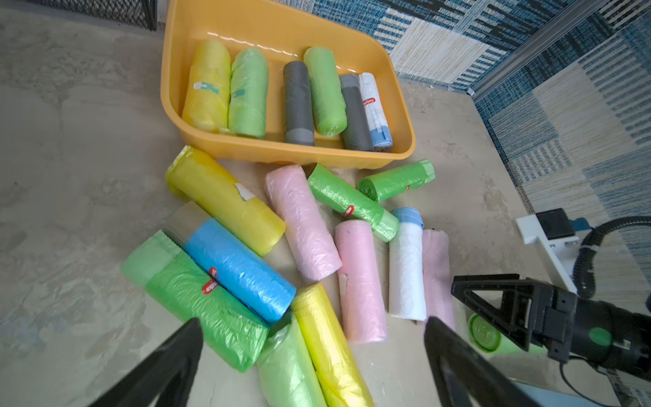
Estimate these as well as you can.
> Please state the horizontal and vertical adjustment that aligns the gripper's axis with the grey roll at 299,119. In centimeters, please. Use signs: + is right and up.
[-2.1, 3.6]
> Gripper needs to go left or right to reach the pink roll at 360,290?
right
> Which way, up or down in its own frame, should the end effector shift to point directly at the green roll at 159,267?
down
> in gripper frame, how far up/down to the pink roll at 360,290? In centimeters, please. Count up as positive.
-12.3
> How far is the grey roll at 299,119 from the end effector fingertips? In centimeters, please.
26.9
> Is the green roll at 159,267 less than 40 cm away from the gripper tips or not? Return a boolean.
True
